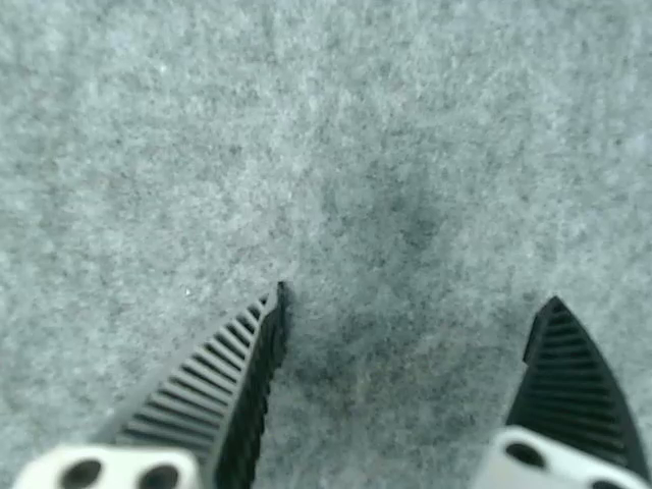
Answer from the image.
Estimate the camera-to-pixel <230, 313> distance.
The camera is 110 mm from pixel <230, 313>.
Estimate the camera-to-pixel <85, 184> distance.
The camera is 110 mm from pixel <85, 184>.
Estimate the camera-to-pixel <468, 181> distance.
The camera is 131 mm from pixel <468, 181>.
